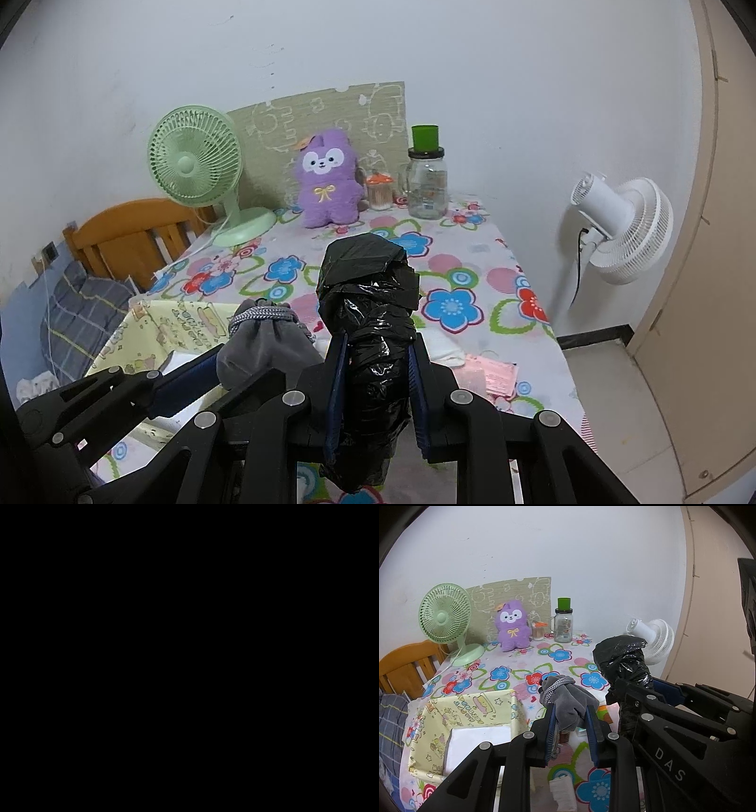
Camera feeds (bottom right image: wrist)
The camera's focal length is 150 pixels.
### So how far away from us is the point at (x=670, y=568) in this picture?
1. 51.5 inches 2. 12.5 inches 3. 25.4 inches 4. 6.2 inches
3

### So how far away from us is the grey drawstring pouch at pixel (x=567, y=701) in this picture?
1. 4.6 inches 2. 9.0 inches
1

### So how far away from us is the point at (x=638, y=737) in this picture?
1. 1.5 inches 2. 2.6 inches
2

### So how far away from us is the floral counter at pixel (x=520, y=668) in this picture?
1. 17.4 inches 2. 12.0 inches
1

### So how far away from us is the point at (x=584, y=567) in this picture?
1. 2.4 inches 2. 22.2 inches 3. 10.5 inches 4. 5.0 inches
2

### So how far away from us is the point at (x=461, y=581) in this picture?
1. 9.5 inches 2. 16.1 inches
2

